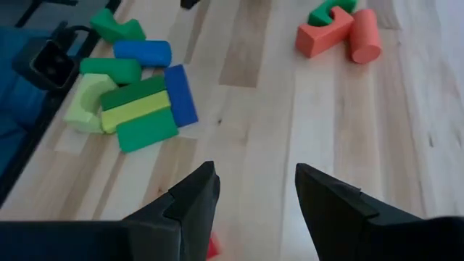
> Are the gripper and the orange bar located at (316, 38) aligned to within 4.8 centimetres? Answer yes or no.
no
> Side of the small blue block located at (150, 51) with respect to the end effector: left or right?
Left, I think.
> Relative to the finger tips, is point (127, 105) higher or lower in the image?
In the image, point (127, 105) appears higher than the finger tips.
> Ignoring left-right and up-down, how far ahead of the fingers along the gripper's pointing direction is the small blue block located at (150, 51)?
19.9 centimetres ahead.
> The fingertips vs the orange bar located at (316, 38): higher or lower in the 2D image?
In the 2D image, the fingertips appear lower than the orange bar located at (316, 38).
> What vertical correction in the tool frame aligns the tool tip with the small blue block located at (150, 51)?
Looks like 4.7 centimetres up.
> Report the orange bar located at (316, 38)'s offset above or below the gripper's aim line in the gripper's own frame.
It's 6.1 centimetres up.
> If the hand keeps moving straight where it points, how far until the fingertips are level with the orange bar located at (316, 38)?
18.7 centimetres or so.
